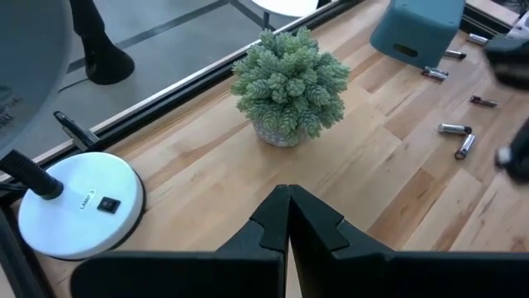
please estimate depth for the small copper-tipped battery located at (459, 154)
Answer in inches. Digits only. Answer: 16.2
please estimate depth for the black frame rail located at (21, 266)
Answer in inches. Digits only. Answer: 11.0
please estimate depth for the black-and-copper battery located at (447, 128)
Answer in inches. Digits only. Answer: 17.1
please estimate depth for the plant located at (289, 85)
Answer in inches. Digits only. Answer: 11.5
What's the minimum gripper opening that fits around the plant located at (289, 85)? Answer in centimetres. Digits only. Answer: 13.6
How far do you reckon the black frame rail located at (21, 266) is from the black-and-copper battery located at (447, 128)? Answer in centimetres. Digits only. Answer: 59.6
